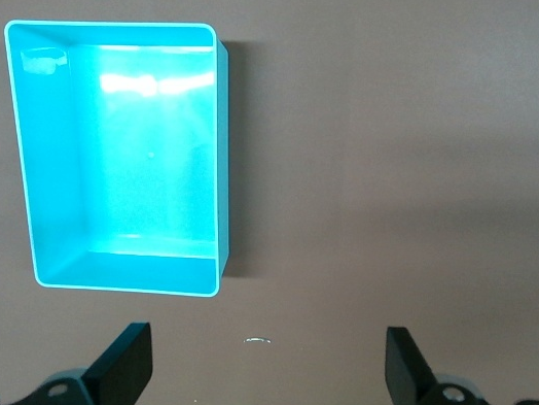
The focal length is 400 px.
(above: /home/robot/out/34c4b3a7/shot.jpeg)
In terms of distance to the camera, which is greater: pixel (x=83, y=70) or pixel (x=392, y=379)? Pixel (x=83, y=70).
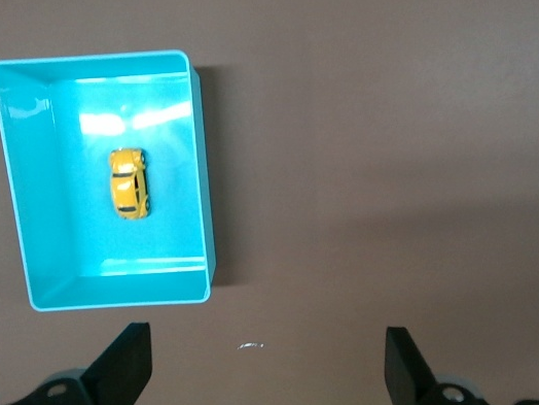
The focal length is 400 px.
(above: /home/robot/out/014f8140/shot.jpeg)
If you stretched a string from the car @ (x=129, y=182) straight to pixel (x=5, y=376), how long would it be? 401mm.
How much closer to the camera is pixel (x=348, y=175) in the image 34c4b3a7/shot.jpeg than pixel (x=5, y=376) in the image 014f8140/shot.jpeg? 126mm.
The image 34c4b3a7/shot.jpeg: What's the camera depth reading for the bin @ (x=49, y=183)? 537mm.
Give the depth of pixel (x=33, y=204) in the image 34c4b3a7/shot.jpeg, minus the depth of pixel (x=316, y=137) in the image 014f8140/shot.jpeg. -80mm.
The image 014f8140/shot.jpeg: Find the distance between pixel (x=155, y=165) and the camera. 611mm.
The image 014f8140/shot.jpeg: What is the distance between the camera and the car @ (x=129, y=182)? 576mm.
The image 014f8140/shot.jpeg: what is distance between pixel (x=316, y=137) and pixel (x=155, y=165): 245mm.
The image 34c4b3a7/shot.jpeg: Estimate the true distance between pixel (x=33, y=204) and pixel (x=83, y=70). 194mm.
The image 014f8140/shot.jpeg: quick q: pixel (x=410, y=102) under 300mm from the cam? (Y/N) N.
